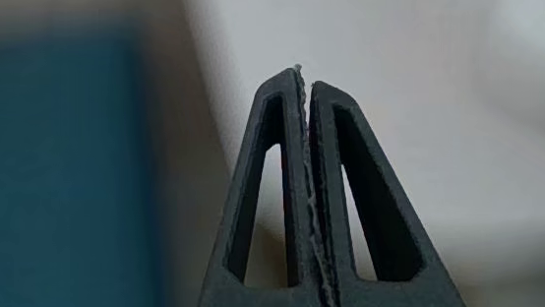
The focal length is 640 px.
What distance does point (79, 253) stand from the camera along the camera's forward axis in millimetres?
875

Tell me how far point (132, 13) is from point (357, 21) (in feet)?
2.771

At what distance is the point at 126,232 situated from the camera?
910 mm

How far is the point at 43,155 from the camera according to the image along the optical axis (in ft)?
3.485

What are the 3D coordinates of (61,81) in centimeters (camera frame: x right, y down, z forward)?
(-42.1, -14.4, 126.5)

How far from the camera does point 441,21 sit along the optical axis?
2.684 feet

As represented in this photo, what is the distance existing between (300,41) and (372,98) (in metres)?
0.148

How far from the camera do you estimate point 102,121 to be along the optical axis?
45.21 inches

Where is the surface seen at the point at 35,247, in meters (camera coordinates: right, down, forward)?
(-0.328, 0.130, 0.886)

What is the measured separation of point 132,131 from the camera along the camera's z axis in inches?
44.27

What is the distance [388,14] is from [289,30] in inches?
5.53

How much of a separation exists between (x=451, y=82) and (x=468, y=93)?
0.089ft

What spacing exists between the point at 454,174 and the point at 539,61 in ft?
0.451

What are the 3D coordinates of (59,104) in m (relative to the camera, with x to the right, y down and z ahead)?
(-0.401, -0.092, 1.194)

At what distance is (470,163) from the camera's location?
57.2cm

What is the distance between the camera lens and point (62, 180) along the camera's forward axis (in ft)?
3.304

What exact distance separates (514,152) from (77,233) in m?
0.599

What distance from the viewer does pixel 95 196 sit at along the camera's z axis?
97.5 centimetres
